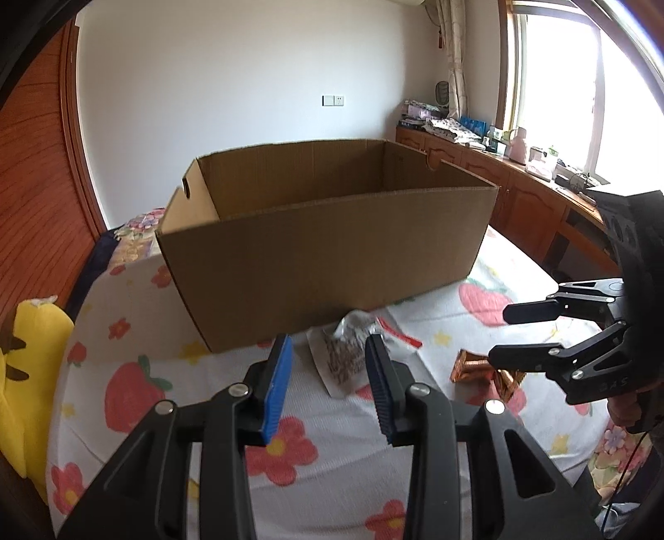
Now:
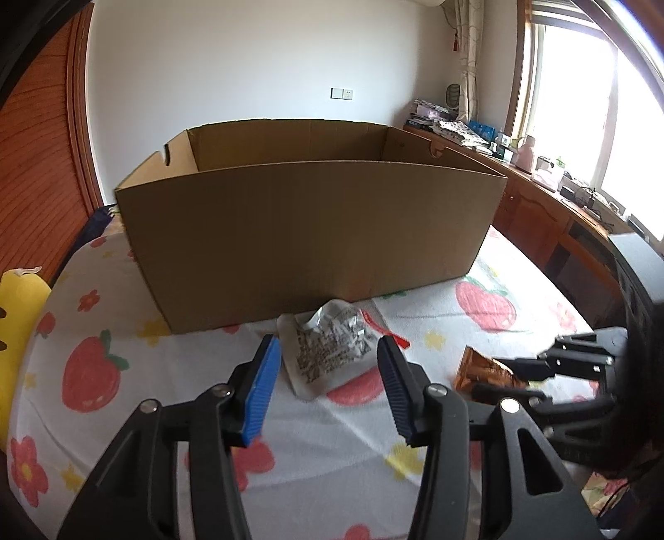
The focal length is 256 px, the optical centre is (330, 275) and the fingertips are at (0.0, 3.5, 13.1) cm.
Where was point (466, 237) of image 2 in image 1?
[465, 246]
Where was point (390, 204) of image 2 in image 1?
[396, 229]
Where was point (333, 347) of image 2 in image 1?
[358, 352]
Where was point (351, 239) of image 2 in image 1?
[365, 260]
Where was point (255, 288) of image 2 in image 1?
[285, 307]
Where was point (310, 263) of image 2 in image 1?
[331, 282]
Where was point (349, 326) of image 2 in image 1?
[370, 333]
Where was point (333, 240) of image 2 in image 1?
[350, 263]
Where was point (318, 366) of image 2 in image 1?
[347, 369]
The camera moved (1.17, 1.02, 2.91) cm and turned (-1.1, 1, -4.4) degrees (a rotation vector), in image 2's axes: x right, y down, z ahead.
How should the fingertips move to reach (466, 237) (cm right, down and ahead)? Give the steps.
Match in image 1: (465, 246)
Lens distortion: too large to triangulate
Depth by eye ≈ 21.7 cm
Right of the camera ≈ 13.0 cm
Down from the camera ≈ -3.6 cm
Offset = (right, down, depth) − fingertips = (13.0, -3.6, 21.7) − (0.0, 3.5, 13.1) = (13.0, -7.1, 8.6) cm
Between the fingers? no
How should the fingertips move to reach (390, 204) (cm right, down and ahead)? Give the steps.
Match in image 1: (396, 229)
Lens distortion: small
With the camera's turn undone = (396, 229) rotated by (1.1, -1, 4.4) degrees = (395, 229)
Parallax in y = 229 − 204 = 25 px
Pixels from centre = 229 − 275 = -46 px
Depth = (focal length × move down − pixels from centre × move ahead) ÷ parallax = (256 × 1.02 − (-46) × 2.91) ÷ 25 = (261.12 − (-133.86)) ÷ 25 = 394.98 ÷ 25 = 15.8 cm
Right of the camera ≈ 3.9 cm
Down from the camera ≈ -4.6 cm
Offset = (right, down, depth) − fingertips = (3.9, -4.6, 15.8) − (0.0, 3.5, 13.1) = (3.9, -8.1, 2.7) cm
Between the fingers? no
